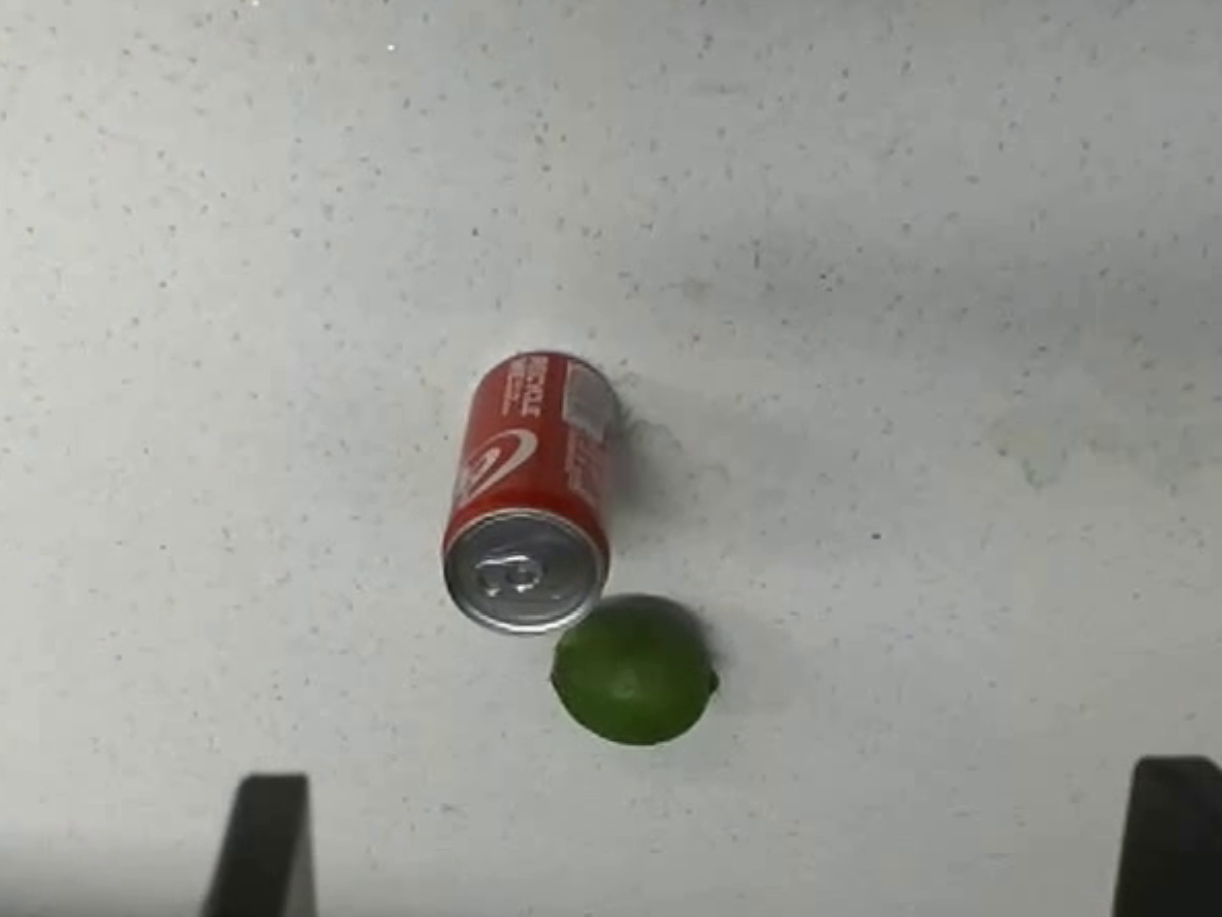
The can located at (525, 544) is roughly 0.049 m across.
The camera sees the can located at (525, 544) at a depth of 0.494 m.
